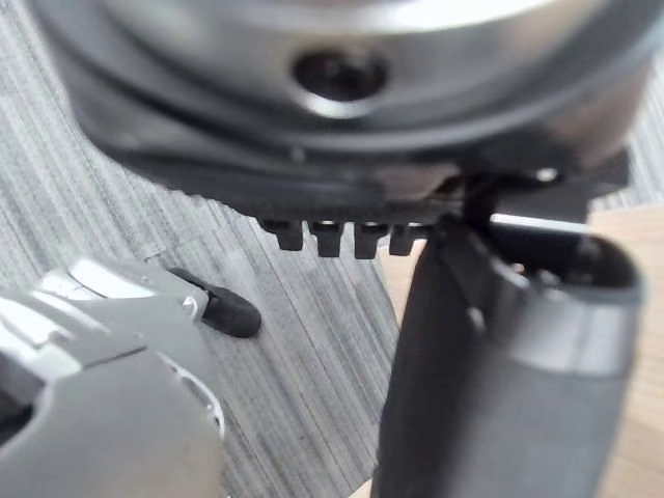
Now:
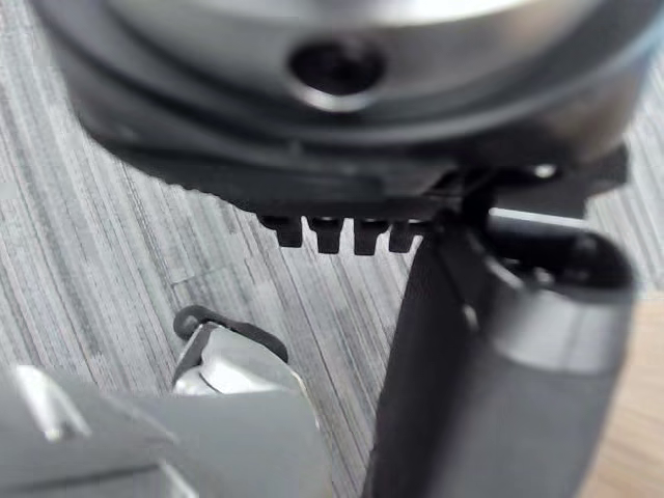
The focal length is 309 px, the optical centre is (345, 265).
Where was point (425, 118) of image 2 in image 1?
moved
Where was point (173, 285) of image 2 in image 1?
[147, 260]
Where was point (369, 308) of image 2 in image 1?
[339, 268]
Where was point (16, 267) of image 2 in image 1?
out of view
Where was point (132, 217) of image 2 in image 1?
[97, 197]
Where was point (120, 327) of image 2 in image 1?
hidden
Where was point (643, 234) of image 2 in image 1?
hidden
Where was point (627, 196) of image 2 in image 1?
hidden
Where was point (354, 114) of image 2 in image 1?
moved
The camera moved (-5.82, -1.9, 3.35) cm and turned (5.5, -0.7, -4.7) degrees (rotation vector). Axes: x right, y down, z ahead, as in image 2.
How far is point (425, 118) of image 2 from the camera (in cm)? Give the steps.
Match in image 1: it moved, so can't triangulate
Estimated depth ≈ 4.8 cm
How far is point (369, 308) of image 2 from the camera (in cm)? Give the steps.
Match in image 1: (339, 268)
Lens distortion: small
Corrected for the turn = (339, 268) rotated by (-5.5, 0.7, 4.7) degrees = (341, 297)
Shift in x = 341 - 369 = -28 px
Pixels from centre = 341 - 345 = -4 px
Depth = (focal length × move right - pixels from centre × move ahead) / shift = (309 × (-5.82) - (-4) × 3.35) / (-28) = (-1798.38 - (-13.4)) / (-28) = -1784.98 / (-28) = 63.7 cm
